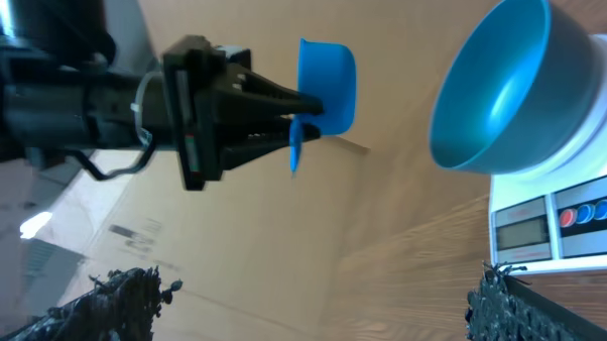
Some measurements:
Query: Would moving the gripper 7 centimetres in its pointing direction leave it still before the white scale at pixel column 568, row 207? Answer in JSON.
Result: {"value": true}
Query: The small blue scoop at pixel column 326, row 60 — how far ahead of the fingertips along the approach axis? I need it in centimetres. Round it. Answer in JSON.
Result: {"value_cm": 20}
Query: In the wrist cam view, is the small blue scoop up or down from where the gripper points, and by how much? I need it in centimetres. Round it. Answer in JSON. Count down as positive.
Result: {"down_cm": -4}
